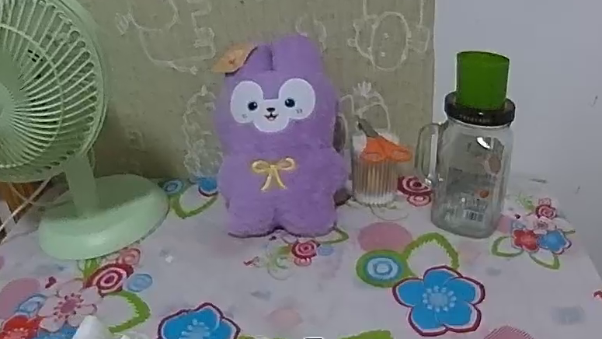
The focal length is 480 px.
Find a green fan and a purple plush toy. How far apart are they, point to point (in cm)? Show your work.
Green fan: at (8, 85), depth: about 35.3 cm
Purple plush toy: at (280, 176), depth: about 48.1 cm
Difference in the image plane: about 24.6 cm
Depth difference = 48.1 - 35.3 = 12.8 cm
Straight-line distance = sqrt(difference in the image plane^2 + depth difference^2) = sqrt(24.6^2 + 12.8^2) = 27.7 cm
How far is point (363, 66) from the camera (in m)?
0.537
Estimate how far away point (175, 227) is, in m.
0.547
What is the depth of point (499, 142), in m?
0.422
